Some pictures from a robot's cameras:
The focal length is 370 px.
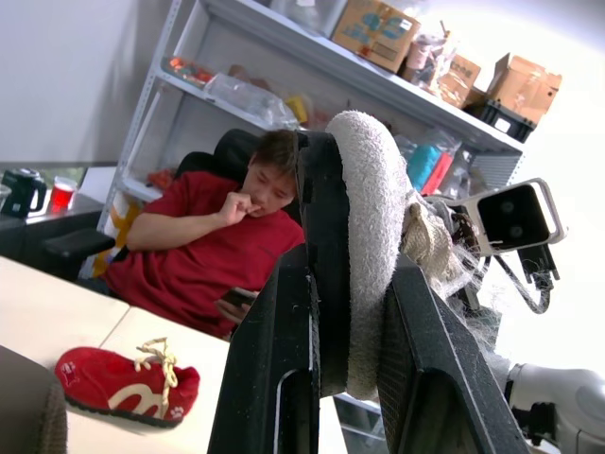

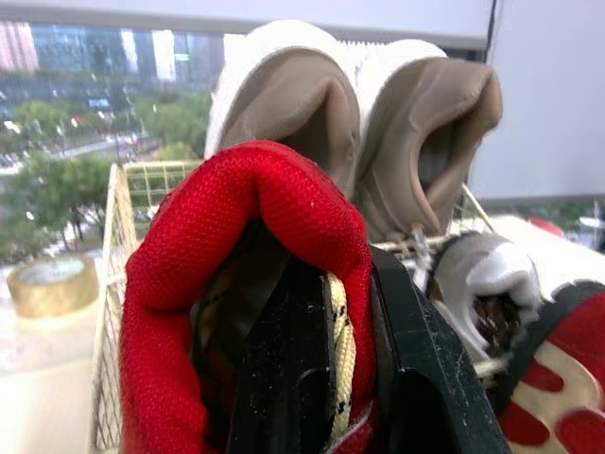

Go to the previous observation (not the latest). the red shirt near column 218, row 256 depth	96.7 cm
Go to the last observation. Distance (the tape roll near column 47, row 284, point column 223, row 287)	48.4 cm
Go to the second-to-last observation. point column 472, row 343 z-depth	6.5 cm
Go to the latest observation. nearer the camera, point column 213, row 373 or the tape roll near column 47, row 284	point column 213, row 373
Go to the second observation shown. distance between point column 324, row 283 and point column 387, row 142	16.3 cm
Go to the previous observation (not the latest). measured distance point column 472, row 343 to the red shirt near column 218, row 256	93.9 cm
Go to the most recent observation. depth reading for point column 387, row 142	21.5 cm
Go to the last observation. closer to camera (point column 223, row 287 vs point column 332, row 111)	point column 223, row 287
